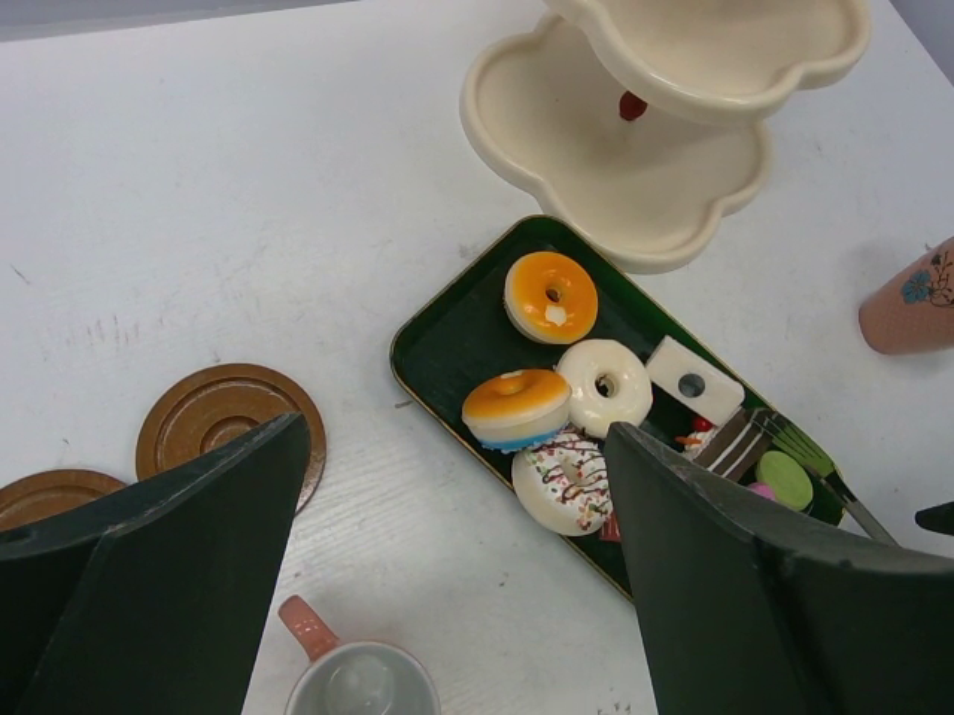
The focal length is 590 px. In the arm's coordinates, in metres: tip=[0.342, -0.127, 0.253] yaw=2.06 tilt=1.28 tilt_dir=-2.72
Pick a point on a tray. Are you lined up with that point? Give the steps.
Tray: at (447, 349)
Going straight down, the gripper lands at: (386, 530)
Offset right in the image ≈ 0.034 m
Offset up in the image ≈ 0.123 m
Image right, in the arm's axes = (cos(yaw), sin(yaw)) = (cos(2.06), sin(2.06)) = (-0.470, 0.883)
Image up, in the arm's axes = (-sin(yaw), cos(yaw)) = (-0.883, -0.470)
Move = offset right * image right + offset up * image up = 0.034 * (-0.470, 0.883) + 0.123 * (-0.883, -0.470) = (-0.125, -0.028) m
Goal = tip + move = (0.342, -0.127) + (-0.125, -0.028) = (0.217, -0.155) m
Length of the move = sqrt((-0.125)^2 + (-0.028)^2) = 0.128 m
Lined up (within 0.02 m)? 0.128 >= 0.02, so no
